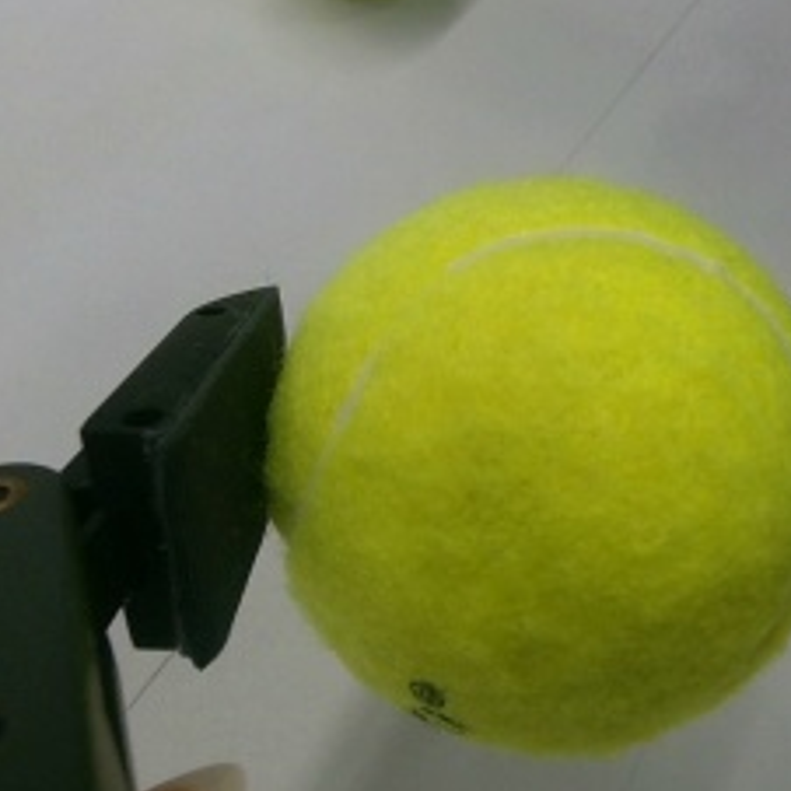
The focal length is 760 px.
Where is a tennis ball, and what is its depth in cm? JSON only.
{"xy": [554, 432], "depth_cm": 5.5}
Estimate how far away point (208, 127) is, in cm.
22.7
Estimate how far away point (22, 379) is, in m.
0.179
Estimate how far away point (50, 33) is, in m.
0.240
